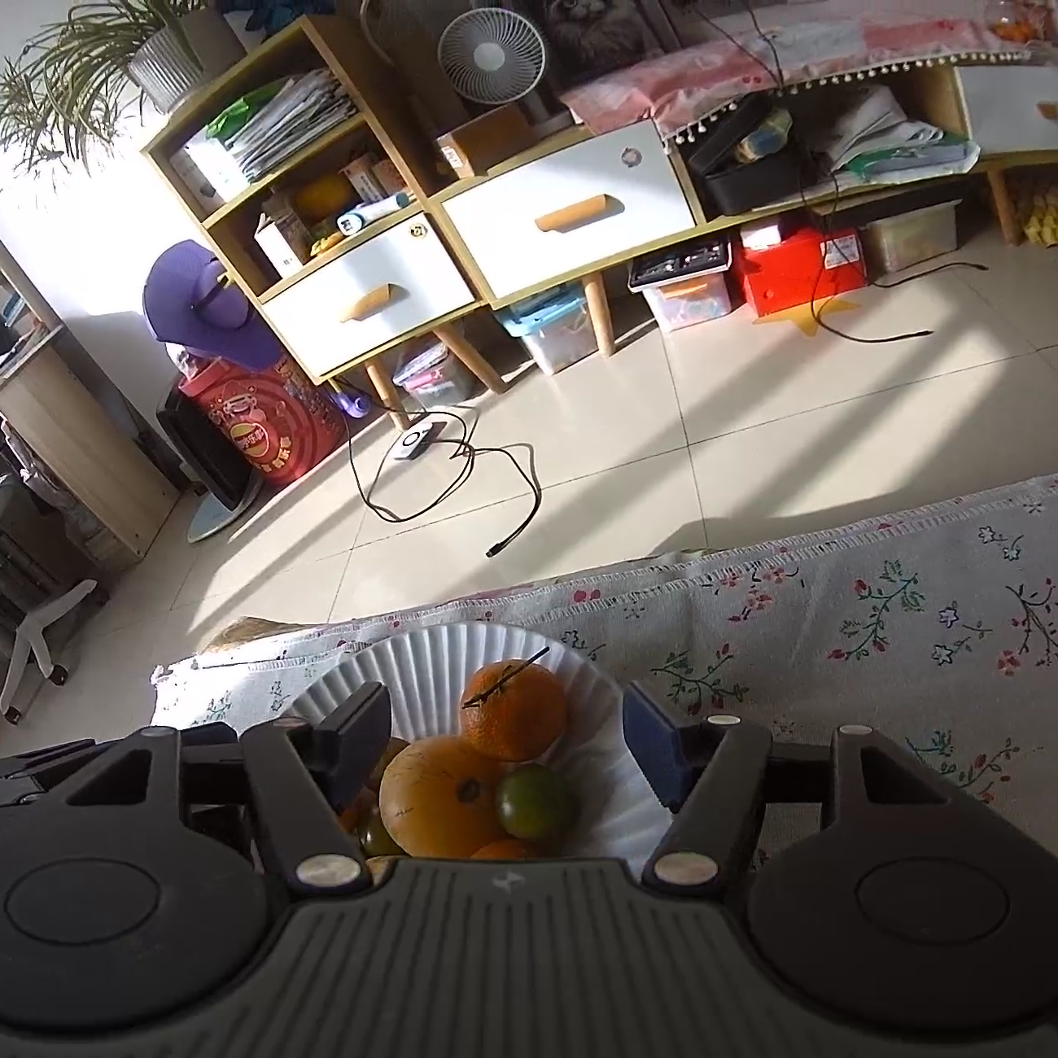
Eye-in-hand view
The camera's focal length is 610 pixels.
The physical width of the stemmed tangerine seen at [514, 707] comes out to thirty-eight millimetres.
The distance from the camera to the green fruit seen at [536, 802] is one hundred eighty-six millimetres.
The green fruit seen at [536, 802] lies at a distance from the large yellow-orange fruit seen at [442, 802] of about thirty-three millimetres.
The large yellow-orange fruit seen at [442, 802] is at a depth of one hundred ninety-three millimetres.
